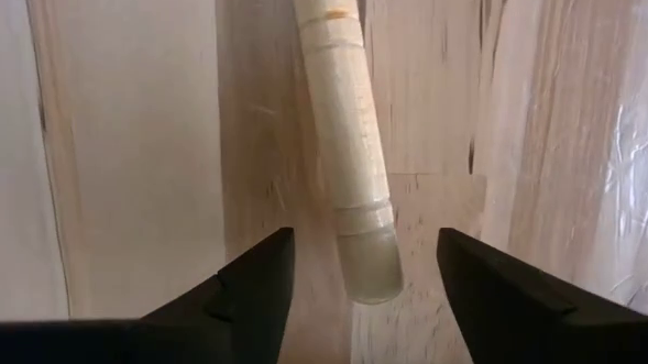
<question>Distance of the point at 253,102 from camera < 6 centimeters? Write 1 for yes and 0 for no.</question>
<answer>0</answer>
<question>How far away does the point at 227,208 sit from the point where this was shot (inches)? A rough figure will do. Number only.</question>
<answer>5</answer>
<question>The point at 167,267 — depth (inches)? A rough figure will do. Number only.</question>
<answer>5</answer>
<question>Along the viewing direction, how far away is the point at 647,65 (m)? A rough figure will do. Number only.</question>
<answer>0.11</answer>
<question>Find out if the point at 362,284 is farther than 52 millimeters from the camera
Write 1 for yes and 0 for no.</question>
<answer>1</answer>
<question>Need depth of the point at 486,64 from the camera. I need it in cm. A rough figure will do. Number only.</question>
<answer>11</answer>
